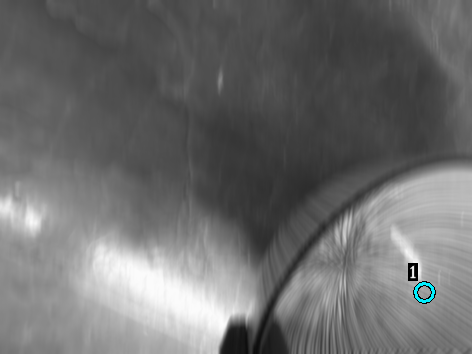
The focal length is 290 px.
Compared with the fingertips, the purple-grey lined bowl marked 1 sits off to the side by 0.078 meters to the right.
